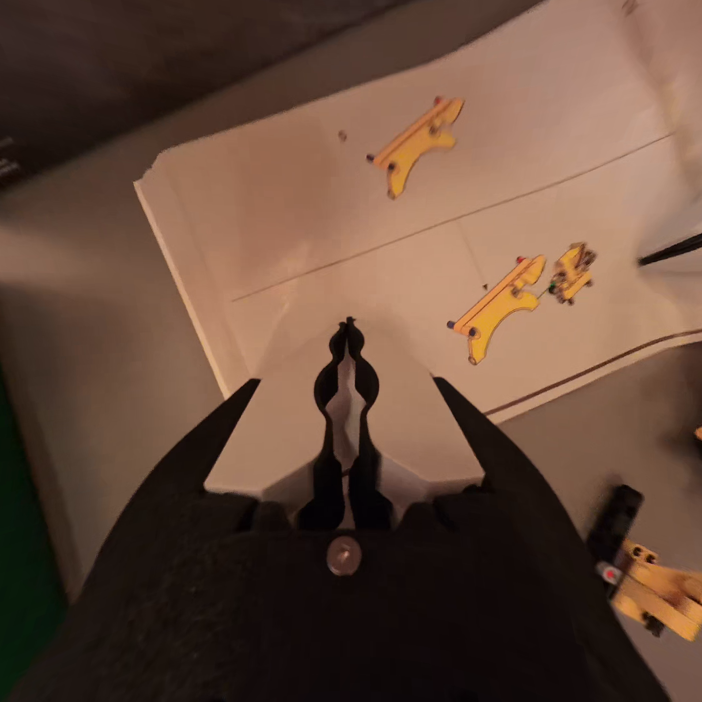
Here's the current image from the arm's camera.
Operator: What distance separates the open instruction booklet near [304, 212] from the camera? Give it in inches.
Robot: ~6.1 inches
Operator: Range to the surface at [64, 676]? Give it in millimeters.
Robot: ~40 millimeters
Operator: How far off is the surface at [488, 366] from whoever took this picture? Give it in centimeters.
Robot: ~15.6 centimeters
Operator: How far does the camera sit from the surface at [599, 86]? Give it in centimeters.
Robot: ~14.6 centimeters
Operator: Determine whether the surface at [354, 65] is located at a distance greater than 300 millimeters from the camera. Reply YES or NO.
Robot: NO
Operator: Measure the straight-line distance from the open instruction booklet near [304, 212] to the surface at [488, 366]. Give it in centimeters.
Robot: ~12.7 centimeters
